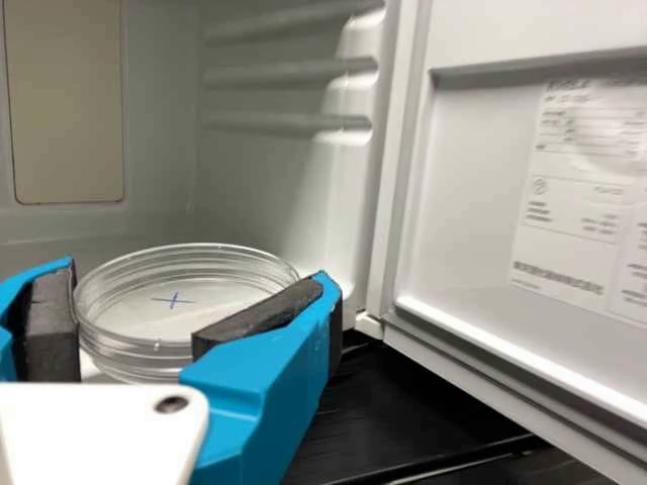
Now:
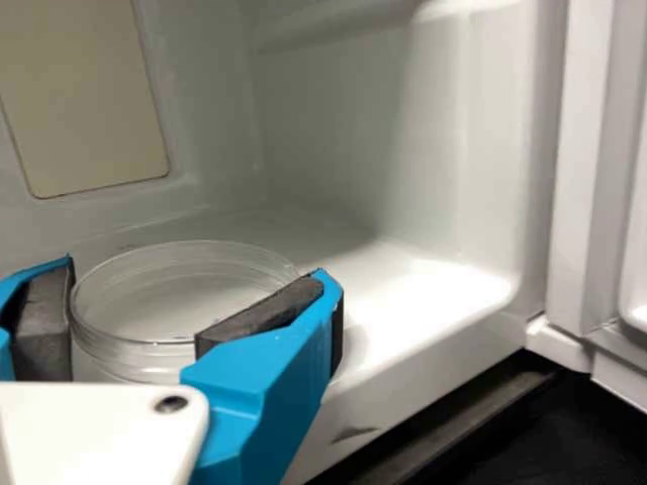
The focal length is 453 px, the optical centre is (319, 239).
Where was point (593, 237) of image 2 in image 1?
[386, 264]
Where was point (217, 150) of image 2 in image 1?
[163, 188]
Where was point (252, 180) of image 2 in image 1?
[185, 214]
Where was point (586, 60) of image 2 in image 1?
[386, 180]
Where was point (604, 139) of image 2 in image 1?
[391, 217]
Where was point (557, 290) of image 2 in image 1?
[371, 294]
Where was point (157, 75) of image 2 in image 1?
[128, 128]
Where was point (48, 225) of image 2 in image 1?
[22, 225]
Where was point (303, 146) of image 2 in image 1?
[232, 195]
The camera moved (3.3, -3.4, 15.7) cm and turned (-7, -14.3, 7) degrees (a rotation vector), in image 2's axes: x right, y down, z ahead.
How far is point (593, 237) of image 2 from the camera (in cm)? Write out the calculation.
Match in image 1: (386, 264)
Lens distortion: small
Corrected for the turn = (386, 264) rotated by (7, 14.3, -7) degrees = (508, 192)
Disparity in x = 508 - 593 = -85 px
Pixels from centre = 508 - 319 = 189 px
Depth = (focal length × move right - pixels from centre × move ahead) / disparity = (453 × 3.3 - 189 × 15.7) / (-85) = (1494.9 - 2967.3) / (-85) = -1472.4 / (-85) = 17.3 cm
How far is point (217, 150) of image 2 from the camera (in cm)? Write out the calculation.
Match in image 1: (163, 188)
Lens distortion: small
Corrected for the turn = (163, 188) rotated by (7, 14.3, -7) degrees = (272, 147)
Disparity in x = 272 - 217 = 55 px
Pixels from centre = 272 - 319 = -47 px
Depth = (focal length × move right - pixels from centre × move ahead) / disparity = (453 × 3.3 - (-47) × 15.7) / 55 = (1494.9 - (-737.9)) / 55 = 2232.8 / 55 = 40.6 cm
